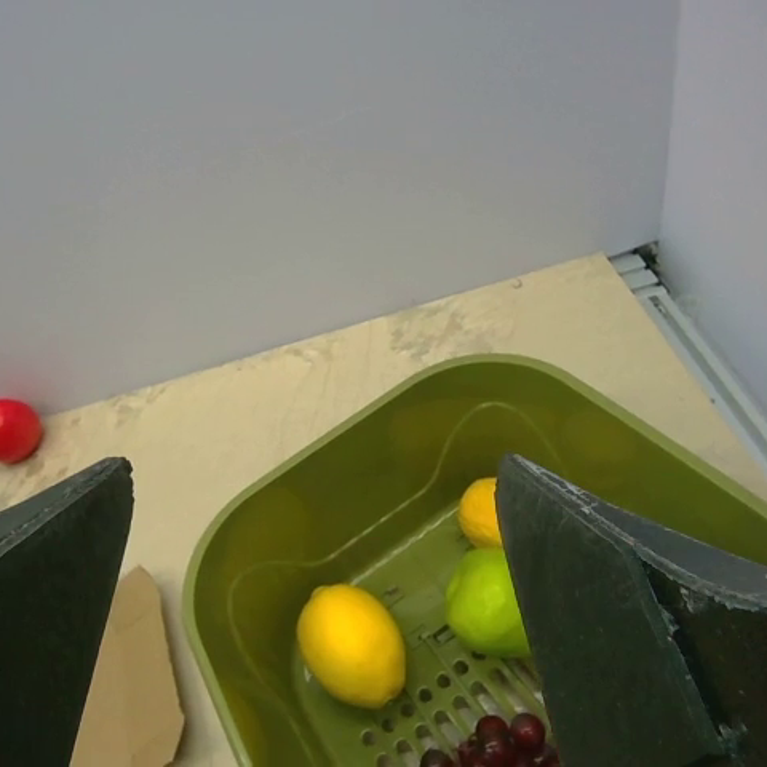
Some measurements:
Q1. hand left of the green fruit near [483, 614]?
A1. Yes

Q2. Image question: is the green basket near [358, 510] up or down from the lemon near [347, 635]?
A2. up

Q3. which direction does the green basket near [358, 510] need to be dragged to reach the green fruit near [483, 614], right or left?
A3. right

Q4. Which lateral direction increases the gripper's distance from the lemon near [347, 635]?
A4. left

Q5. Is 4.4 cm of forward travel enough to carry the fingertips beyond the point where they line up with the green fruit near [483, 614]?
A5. No

